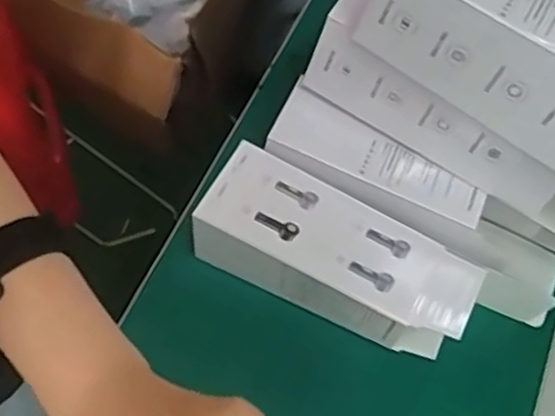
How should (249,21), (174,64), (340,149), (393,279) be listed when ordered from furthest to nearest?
(249,21), (174,64), (340,149), (393,279)

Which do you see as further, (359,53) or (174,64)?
(174,64)

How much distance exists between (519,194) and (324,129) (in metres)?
0.147

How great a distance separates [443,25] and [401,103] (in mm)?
87

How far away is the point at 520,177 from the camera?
1.651 ft

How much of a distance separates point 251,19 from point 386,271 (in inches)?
39.83

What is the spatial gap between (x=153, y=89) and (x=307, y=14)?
2.172ft

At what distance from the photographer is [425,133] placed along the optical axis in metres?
0.519

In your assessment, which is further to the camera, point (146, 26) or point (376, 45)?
point (146, 26)

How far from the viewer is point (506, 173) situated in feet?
1.663

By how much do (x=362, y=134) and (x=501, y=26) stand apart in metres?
0.150

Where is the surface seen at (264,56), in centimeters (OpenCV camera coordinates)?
(-2.6, -29.7, 141.3)

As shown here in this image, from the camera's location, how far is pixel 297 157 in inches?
20.58

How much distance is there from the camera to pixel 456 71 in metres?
0.449

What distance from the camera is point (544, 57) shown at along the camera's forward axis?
415 millimetres

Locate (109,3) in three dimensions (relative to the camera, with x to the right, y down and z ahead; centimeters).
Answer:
(-33.9, -41.2, 145.1)

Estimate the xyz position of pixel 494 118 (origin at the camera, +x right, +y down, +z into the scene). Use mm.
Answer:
(138, -57, 461)

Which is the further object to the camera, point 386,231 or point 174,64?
point 174,64

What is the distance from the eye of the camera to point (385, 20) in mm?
447

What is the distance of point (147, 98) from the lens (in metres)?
1.243

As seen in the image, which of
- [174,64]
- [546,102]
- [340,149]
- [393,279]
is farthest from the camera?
[174,64]

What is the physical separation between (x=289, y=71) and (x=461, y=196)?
187 mm

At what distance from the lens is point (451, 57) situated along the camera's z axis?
44.2 centimetres
